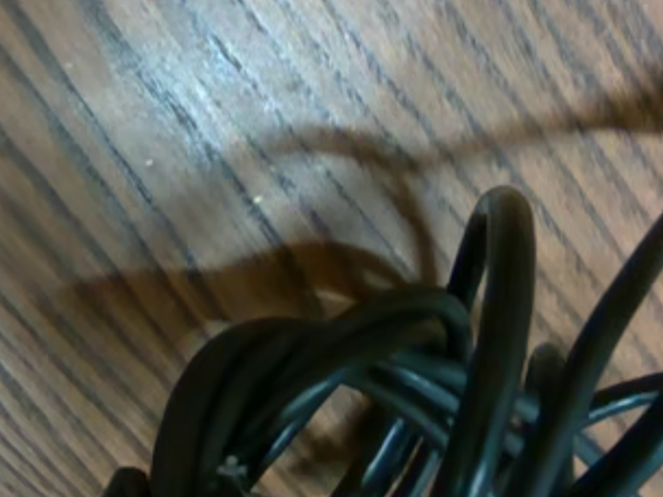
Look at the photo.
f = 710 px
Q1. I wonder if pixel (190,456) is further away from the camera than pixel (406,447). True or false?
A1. False

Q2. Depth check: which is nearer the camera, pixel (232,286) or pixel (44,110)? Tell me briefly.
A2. Looks like pixel (44,110).

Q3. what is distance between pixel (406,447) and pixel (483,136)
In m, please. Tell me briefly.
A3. My estimate is 0.06 m.

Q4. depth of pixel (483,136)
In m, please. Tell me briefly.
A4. It's 0.13 m away.

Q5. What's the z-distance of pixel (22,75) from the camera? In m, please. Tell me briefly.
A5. About 0.10 m from the camera.

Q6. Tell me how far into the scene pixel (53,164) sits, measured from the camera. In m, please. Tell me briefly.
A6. The depth is 0.10 m.

